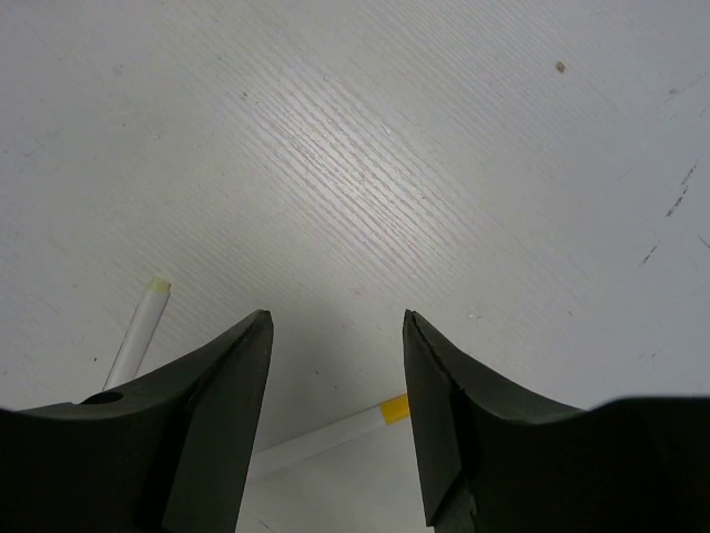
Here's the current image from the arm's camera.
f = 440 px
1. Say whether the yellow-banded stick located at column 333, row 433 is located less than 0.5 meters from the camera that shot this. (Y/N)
Y
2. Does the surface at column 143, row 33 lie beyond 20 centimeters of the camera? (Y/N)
Y
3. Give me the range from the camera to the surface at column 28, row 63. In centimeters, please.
23.5 centimeters
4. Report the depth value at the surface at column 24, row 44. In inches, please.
9.2 inches
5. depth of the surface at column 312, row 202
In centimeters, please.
25.1 centimeters
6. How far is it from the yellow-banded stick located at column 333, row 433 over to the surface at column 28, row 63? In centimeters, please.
26.8 centimeters
